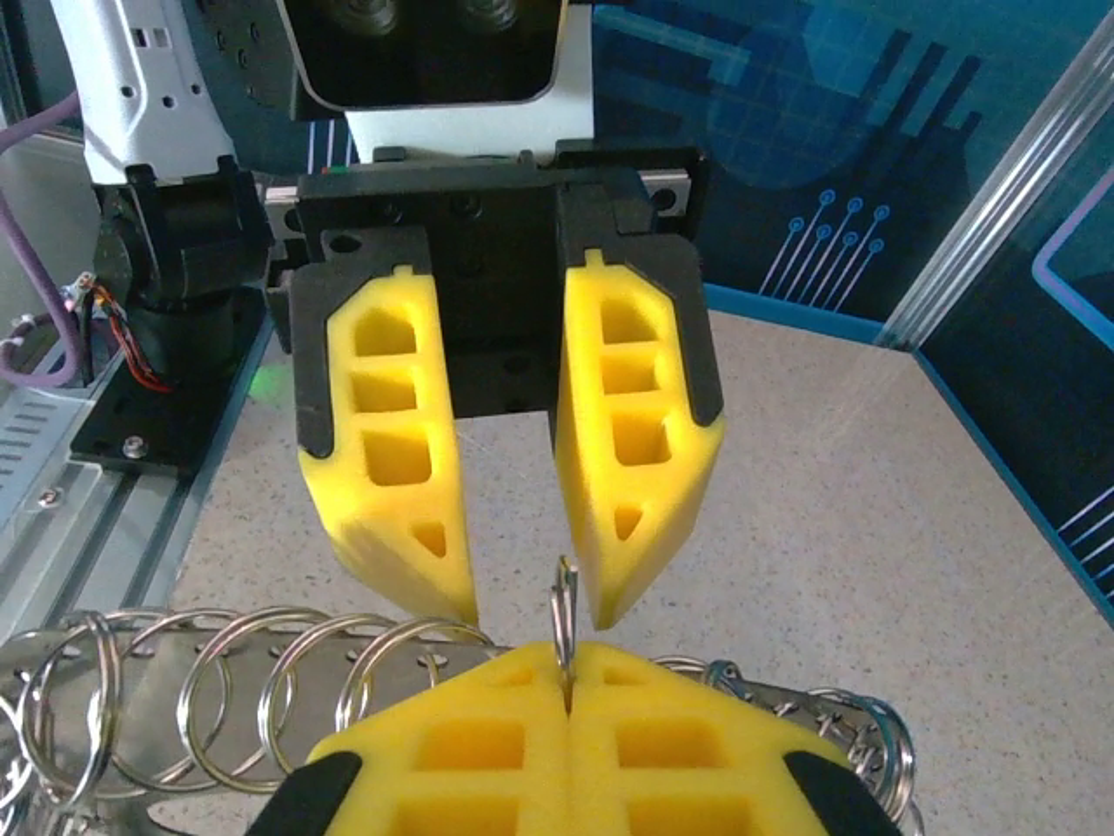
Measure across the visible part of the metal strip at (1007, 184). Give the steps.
True size ≈ 5.3 cm
Edge pixels: (993, 173), (1032, 202)
Size in the image = √((1032 - 993)² + (202 - 173)²) = 49 px
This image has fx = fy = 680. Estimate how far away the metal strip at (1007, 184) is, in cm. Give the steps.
Distance = focal length · true size / size in the image = 680 · 5.3 / 49 = 73.6 cm
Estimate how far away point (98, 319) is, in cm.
48.7
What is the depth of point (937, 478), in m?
0.65
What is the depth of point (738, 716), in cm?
6.9
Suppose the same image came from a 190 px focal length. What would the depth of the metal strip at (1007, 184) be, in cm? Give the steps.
Distance = focal length · true size / size in the image = 190 · 5.3 / 49 = 20.6 cm
